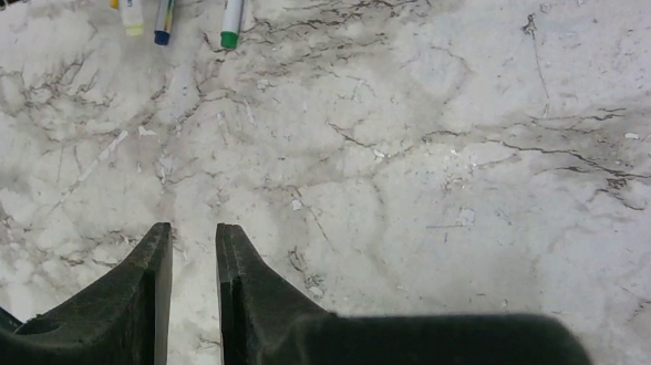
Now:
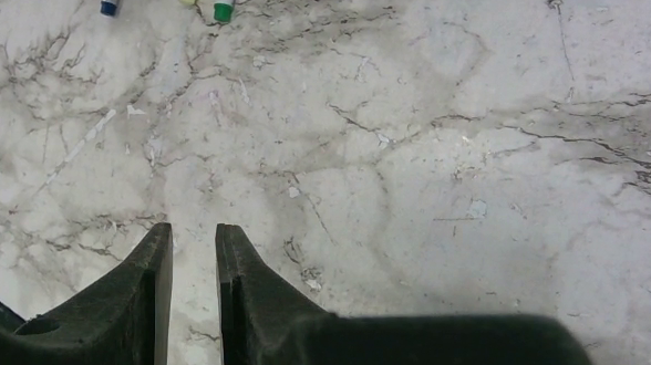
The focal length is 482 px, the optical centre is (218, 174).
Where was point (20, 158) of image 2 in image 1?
[35, 178]
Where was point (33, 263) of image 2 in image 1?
[47, 279]
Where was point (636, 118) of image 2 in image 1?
[604, 131]
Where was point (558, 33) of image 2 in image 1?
[533, 56]
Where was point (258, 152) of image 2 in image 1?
[263, 168]
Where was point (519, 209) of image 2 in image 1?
[504, 216]
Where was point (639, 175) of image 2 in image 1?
[609, 182]
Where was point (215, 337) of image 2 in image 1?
[220, 342]
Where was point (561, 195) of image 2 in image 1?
[542, 202]
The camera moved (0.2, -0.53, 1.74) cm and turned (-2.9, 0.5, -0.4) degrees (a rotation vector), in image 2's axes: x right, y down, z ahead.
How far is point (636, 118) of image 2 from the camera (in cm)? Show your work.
Match in image 1: (604, 131)
Lens distortion: small
Corrected for the turn = (604, 131) rotated by (2.9, -0.5, 0.4) degrees = (600, 109)
Disparity in x = 600 - 636 = -36 px
Pixels from centre = 600 - 218 = 382 px
Depth = (focal length * move right - pixels from centre * move ahead) / disparity = (482 * 0.2 - 382 * 1.74) / (-36) = (96.4 - 664.68) / (-36) = -568.28 / (-36) = 15.8 cm
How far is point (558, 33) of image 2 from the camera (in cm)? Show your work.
Match in image 1: (533, 56)
Lens distortion: small
Corrected for the turn = (533, 56) rotated by (2.9, -0.5, 0.4) degrees = (532, 33)
Disparity in x = 532 - 558 = -26 px
Pixels from centre = 532 - 218 = 314 px
Depth = (focal length * move right - pixels from centre * move ahead) / disparity = (482 * 0.2 - 314 * 1.74) / (-26) = (96.4 - 546.36) / (-26) = -449.96 / (-26) = 17.3 cm
